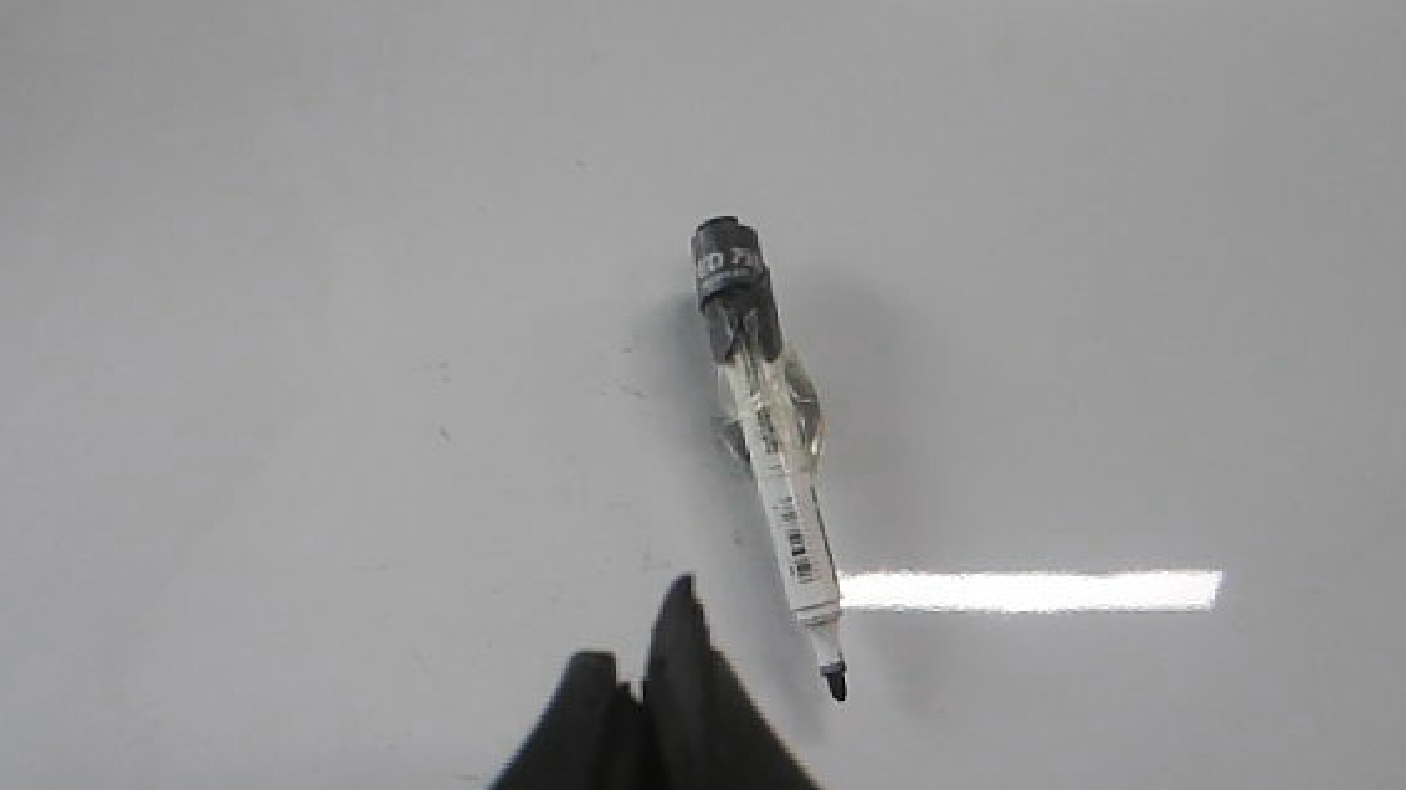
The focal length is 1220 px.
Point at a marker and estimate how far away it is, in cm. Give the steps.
Position in the image: (731, 272)
Opposite edges: (717, 220), (837, 699)
Apparent span = sqrt((837 - 717)^2 + (699 - 220)^2) = 494 px
Physical span ≈ 13.7 cm
Depth = focal length * physical span / apparent span = 1220 * 13.7 / 494 = 33.8 cm
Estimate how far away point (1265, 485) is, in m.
0.352
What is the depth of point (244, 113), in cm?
38.6
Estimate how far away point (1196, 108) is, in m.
0.373
